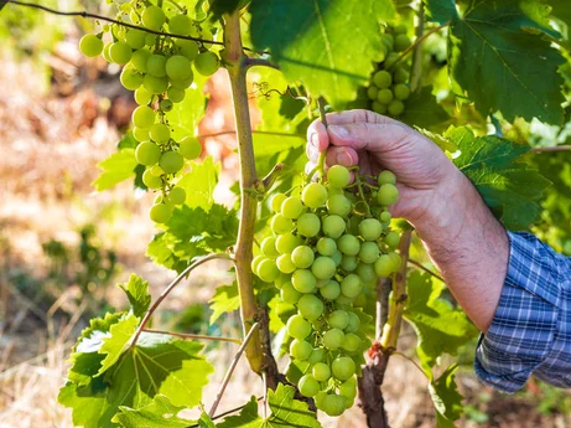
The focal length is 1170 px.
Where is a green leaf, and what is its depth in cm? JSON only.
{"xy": [501, 176], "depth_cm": 96.4}
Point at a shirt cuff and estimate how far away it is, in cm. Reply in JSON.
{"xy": [520, 316], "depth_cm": 100.5}
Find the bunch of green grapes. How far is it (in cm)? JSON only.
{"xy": [330, 274], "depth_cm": 80.3}
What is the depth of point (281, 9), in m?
0.741
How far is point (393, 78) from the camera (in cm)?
104.3
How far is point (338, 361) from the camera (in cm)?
82.8
